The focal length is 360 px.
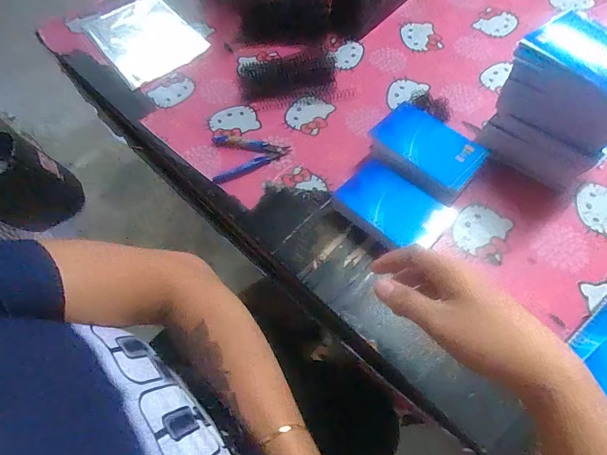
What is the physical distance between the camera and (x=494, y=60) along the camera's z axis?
634 millimetres

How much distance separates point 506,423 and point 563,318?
143mm

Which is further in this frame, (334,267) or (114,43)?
(114,43)

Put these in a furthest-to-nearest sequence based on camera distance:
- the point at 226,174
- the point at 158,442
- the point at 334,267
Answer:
1. the point at 226,174
2. the point at 334,267
3. the point at 158,442

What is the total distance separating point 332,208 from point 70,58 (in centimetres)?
63.6

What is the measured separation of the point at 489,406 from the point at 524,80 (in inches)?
14.58

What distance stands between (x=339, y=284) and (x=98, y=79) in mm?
608

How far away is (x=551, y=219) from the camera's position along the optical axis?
0.474 metres

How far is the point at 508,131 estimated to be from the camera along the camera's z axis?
47.0 cm

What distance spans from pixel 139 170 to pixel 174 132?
1.176 m

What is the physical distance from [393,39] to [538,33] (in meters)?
0.320

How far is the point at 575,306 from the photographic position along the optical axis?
41.7cm

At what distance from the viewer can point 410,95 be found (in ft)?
1.933

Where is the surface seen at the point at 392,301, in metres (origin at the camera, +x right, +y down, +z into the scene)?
(0.067, 0.055, 0.266)

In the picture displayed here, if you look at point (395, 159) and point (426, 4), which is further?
point (426, 4)

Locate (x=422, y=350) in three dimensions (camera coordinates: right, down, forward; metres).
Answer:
(0.136, 0.141, 0.405)

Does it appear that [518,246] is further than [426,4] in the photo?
No

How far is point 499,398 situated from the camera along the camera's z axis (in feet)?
1.225

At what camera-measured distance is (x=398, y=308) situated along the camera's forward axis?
26.1 cm

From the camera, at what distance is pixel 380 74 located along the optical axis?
623 millimetres

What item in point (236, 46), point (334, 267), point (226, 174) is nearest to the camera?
point (334, 267)

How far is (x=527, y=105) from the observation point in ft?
1.441

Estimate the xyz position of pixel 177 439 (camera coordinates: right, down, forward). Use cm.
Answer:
(-8.4, 14.0, 23.5)
